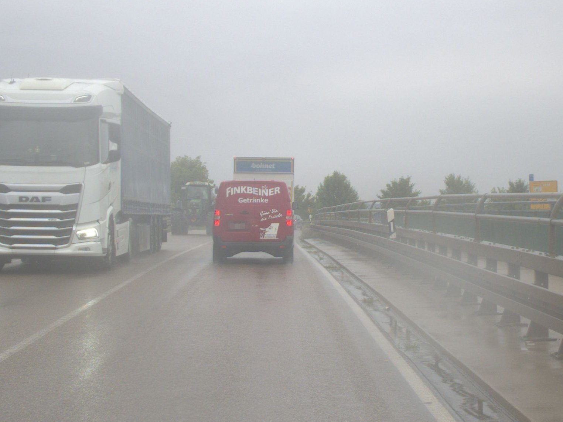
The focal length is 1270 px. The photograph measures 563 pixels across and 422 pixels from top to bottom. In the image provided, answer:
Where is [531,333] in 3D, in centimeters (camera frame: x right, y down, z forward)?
(251, 122, 1268)

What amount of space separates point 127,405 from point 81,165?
16217mm

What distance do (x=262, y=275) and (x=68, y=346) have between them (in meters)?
15.8

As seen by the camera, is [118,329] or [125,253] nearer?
[118,329]

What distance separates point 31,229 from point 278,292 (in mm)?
5894

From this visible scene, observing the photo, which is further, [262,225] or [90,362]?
[262,225]

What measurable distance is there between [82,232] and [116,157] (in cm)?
163

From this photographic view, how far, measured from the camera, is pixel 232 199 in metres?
27.8

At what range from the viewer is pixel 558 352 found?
11.0 metres

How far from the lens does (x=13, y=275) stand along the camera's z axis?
22.5 m

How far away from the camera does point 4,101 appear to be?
25.0 meters

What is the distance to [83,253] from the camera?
25.1 m

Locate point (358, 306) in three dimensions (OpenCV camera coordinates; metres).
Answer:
(1.00, 1.22, 16.37)

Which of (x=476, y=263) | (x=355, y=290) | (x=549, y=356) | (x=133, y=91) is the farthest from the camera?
(x=133, y=91)

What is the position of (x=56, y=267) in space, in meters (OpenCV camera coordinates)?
(-4.38, 1.09, 24.75)

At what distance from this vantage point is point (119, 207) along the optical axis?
25204 mm

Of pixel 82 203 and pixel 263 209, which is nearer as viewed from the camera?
pixel 82 203

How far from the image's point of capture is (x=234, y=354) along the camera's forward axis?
11.5 meters

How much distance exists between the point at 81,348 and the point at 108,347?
1.04ft

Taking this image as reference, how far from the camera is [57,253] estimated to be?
2457 cm

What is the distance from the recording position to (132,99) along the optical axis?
26.8 meters

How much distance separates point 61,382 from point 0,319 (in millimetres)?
4994

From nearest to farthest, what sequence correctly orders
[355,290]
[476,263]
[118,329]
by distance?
[118,329] → [476,263] → [355,290]
